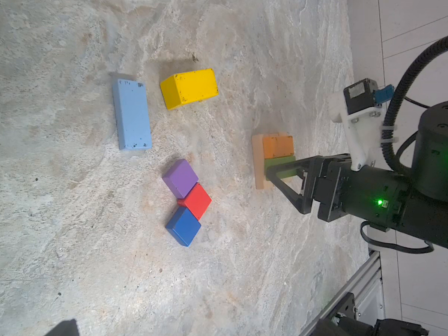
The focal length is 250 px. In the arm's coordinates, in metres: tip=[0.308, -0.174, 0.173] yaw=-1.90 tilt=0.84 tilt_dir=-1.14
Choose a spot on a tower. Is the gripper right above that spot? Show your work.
Tower: at (275, 145)
Going straight down, the gripper lands at: (75, 263)
Gap right in the image ≈ 0.259 m
Gap up in the image ≈ 0.129 m
Image right, in the arm's axes = (cos(yaw), sin(yaw)) = (cos(-1.90), sin(-1.90)) = (-0.323, -0.946)
Image up, in the arm's axes = (-sin(yaw), cos(yaw)) = (0.946, -0.323)
Move = gap right × image right + gap up × image up = 0.259 × (-0.323, -0.946) + 0.129 × (0.946, -0.323) = (0.038, -0.287) m
Goal = tip + move = (0.308, -0.174) + (0.038, -0.287) = (0.346, -0.461) m
Length of the move = √(0.038² + (-0.287)²) = 0.290 m
Lined up (within 0.02 m)? 0.290 ≥ 0.02, so no
